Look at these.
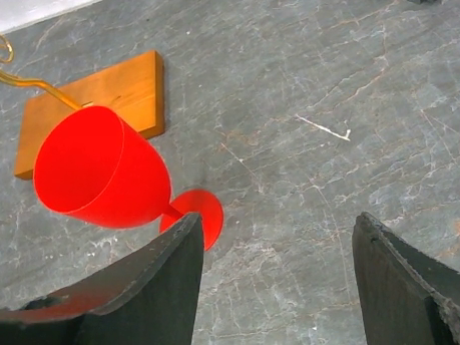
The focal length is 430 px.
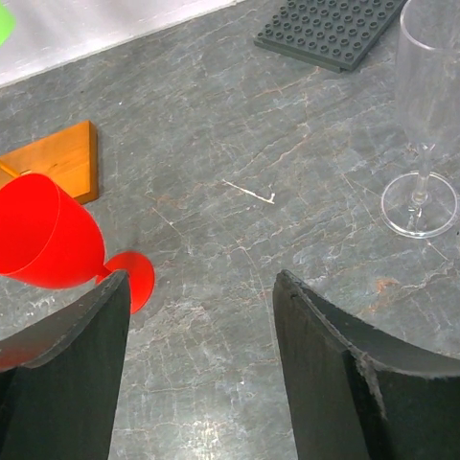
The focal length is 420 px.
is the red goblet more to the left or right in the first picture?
left
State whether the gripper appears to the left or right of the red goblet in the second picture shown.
right
